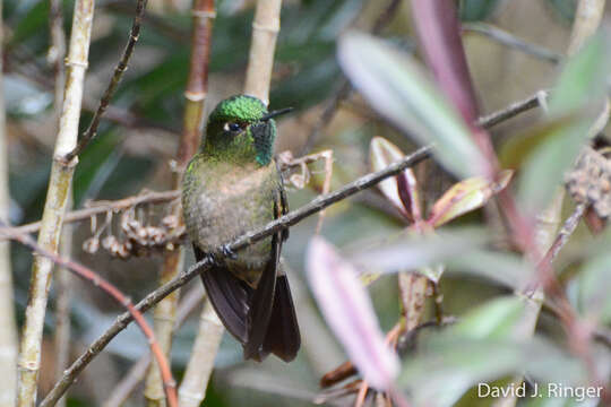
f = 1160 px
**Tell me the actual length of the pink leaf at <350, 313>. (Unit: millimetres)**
49 millimetres

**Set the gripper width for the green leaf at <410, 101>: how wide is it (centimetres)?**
1.6 centimetres

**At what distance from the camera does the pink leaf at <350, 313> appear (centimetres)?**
33.8 centimetres

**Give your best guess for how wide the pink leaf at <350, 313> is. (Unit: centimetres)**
1.3 centimetres

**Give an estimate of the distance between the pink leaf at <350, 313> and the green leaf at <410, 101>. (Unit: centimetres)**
6.4 centimetres

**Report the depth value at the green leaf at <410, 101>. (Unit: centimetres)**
33.1 centimetres

